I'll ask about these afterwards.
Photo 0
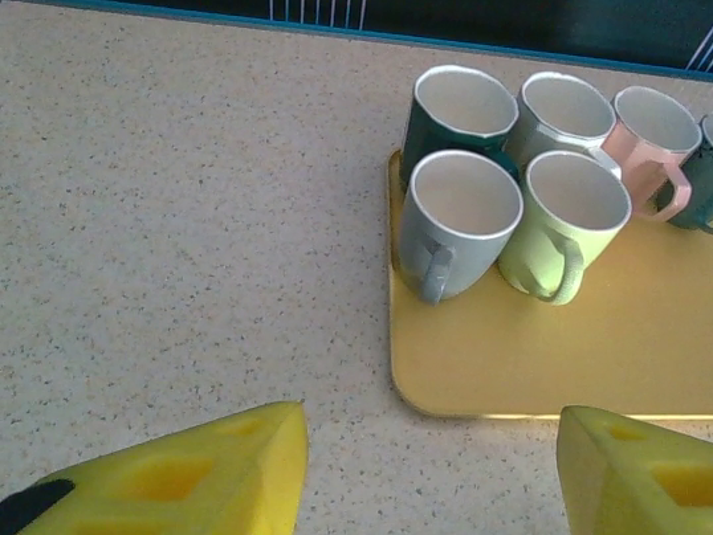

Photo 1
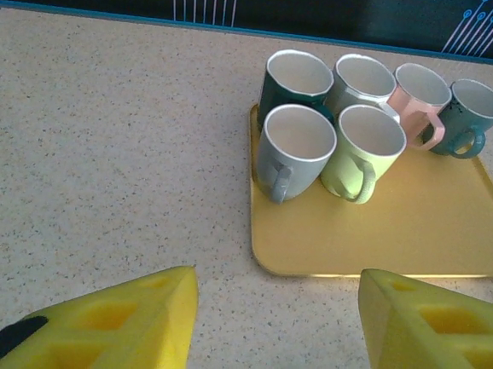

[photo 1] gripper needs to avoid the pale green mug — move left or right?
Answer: Left.
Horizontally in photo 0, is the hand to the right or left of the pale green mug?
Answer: Left.
